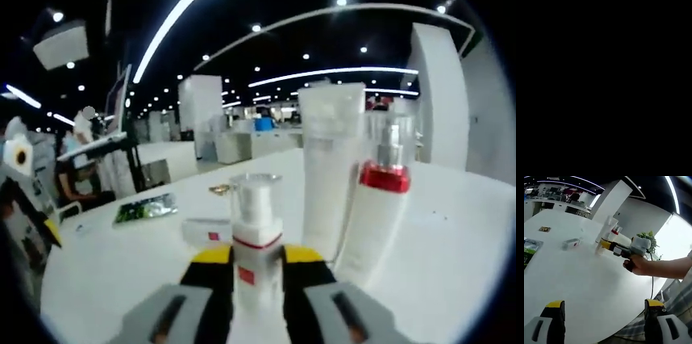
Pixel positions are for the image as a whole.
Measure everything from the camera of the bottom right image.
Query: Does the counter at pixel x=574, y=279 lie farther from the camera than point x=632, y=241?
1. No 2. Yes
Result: 1
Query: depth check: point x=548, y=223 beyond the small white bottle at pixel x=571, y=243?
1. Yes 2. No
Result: 1
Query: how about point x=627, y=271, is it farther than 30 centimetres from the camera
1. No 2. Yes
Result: 2
